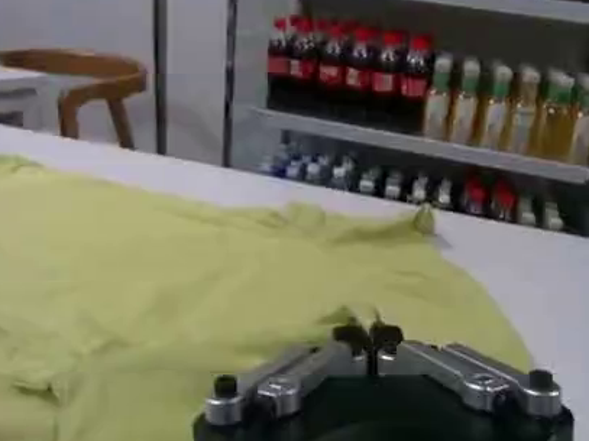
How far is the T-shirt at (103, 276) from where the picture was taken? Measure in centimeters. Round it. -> I'd estimate 35 cm.
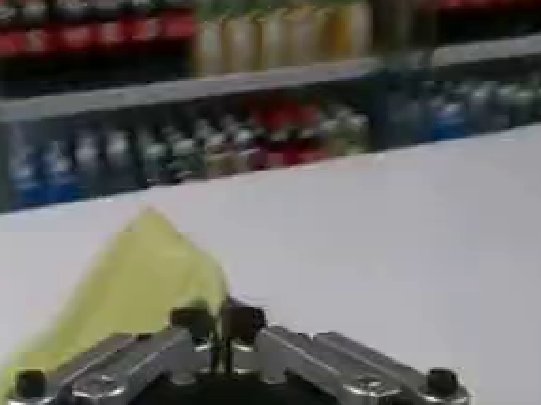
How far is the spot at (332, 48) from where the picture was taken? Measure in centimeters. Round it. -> I'd estimate 148 cm.
